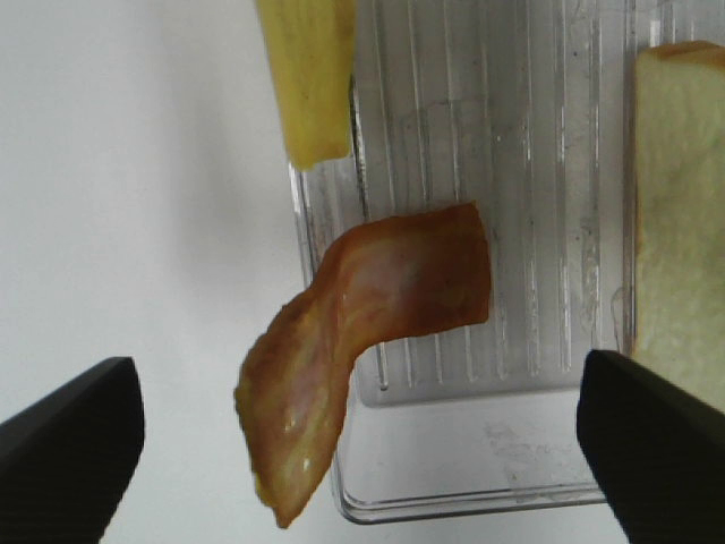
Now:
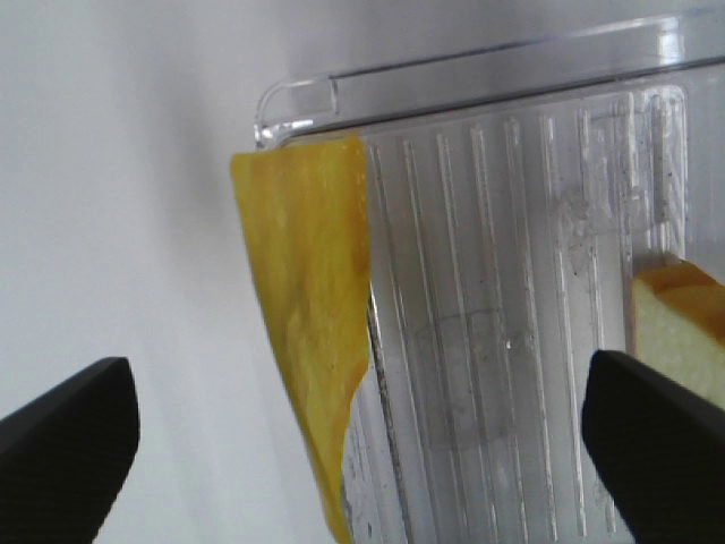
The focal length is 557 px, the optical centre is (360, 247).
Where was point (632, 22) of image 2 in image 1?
out of view
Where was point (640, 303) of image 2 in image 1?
[644, 79]
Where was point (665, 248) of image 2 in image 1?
[672, 31]
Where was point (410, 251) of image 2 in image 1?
[398, 20]
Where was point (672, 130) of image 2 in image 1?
out of view
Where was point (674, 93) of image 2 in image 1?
out of view
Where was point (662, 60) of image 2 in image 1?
out of view
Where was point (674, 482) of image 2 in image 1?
on the gripper
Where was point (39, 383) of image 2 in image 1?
out of view
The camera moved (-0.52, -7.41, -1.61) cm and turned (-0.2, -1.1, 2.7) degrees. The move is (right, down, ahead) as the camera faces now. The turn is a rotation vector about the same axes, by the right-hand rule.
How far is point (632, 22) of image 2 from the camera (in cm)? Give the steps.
Match in image 1: out of view, so can't triangulate
Depth: about 17.6 cm
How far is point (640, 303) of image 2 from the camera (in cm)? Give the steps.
Match in image 1: (644, 79)
Lens distortion: small
Corrected for the turn = (644, 79) rotated by (0.2, 1.1, -2.7) degrees = (650, 62)
Disparity in y = 62 - 303 = -241 px
Pixels from centre = 62 - 247 = -185 px
Depth = (focal length * move down - pixels from centre * move ahead) / disparity = (557 * (-7.41) - (-185) * (-1.61)) / (-241) = (-4127.37 - 297.85) / (-241) = -4425.22 / (-241) = 18.4 cm
